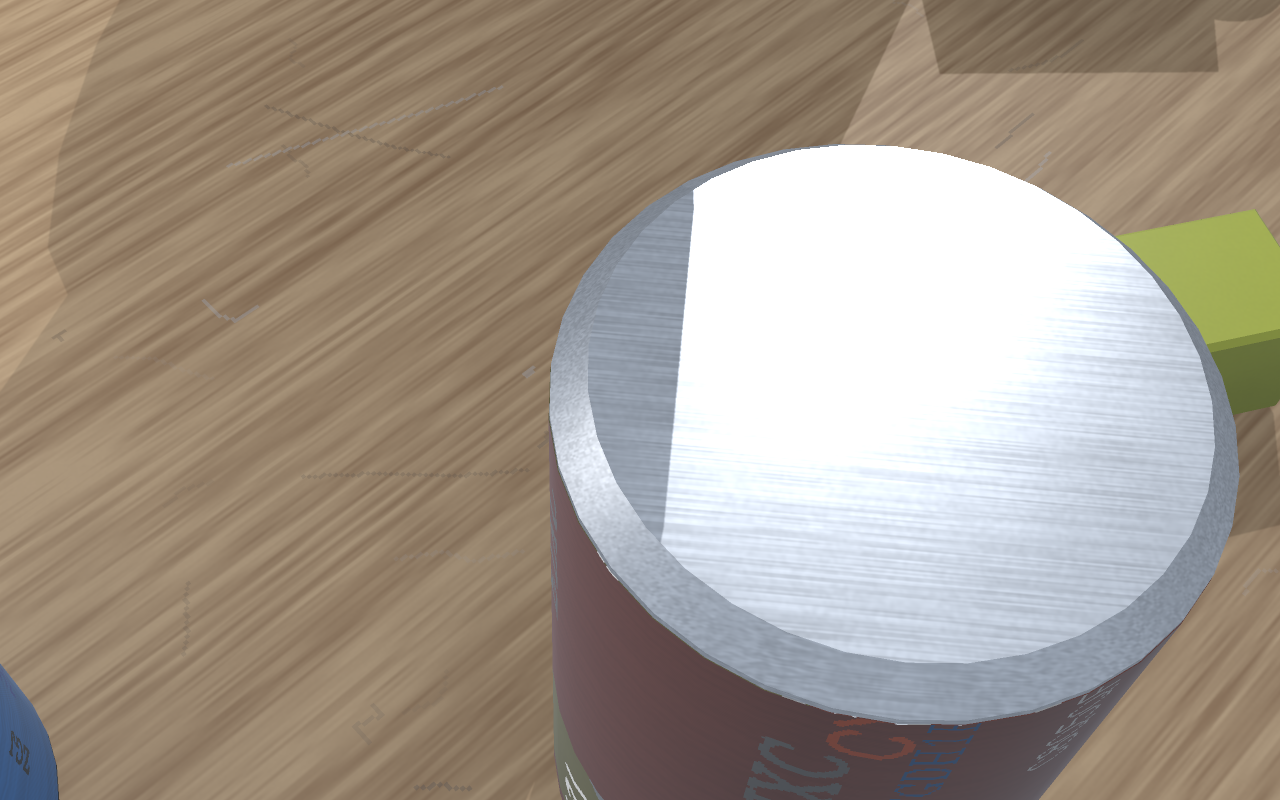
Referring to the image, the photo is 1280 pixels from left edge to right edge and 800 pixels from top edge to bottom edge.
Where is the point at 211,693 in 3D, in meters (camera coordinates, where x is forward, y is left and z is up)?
(0.246, 0.072, -0.050)

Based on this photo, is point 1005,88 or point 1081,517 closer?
point 1081,517

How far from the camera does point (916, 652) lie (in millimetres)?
136

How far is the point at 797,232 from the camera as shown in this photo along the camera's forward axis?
16.4 centimetres

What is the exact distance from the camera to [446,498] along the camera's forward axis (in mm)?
269

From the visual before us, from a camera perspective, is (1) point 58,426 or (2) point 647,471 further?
(1) point 58,426

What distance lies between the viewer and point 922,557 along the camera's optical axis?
14.2 centimetres

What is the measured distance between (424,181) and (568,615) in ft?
0.53

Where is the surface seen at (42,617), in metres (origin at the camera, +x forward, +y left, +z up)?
(0.253, 0.104, -0.038)

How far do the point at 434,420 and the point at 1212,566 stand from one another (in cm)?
16.4

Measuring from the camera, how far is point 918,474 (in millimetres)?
147

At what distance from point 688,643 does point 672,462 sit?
0.02 m

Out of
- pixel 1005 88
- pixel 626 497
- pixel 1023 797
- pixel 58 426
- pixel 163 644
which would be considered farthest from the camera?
pixel 1005 88

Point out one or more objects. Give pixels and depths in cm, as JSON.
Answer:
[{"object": "can", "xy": [868, 485], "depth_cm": 14.6}]

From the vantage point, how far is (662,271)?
160 millimetres

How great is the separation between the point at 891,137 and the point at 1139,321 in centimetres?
17.4

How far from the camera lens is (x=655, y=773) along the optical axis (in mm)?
173

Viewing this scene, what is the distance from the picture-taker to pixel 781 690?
0.14 meters
